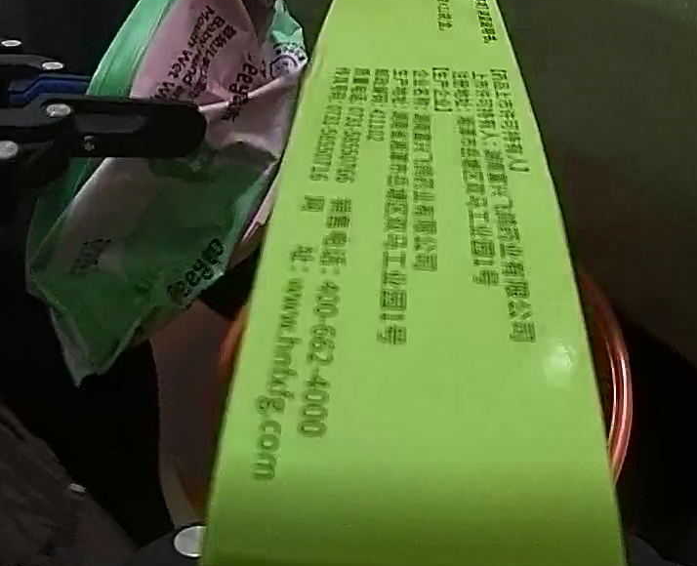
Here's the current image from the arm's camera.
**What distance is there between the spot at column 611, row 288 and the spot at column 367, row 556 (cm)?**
27.3

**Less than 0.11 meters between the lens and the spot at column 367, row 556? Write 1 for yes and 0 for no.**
1

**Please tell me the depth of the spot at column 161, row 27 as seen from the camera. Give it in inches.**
7.1

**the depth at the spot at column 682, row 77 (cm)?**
16.1

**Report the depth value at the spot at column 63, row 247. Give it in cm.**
19.1

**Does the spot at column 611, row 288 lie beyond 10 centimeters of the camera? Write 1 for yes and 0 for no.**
1

